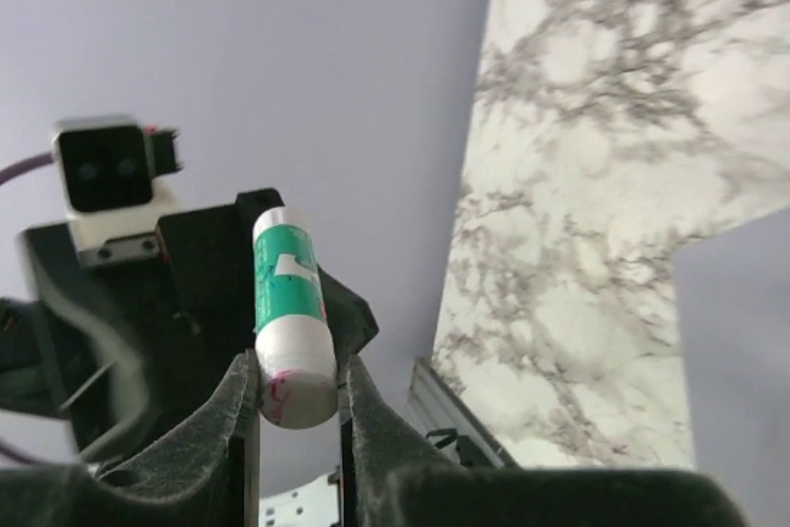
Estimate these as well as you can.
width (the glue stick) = 1.8 centimetres
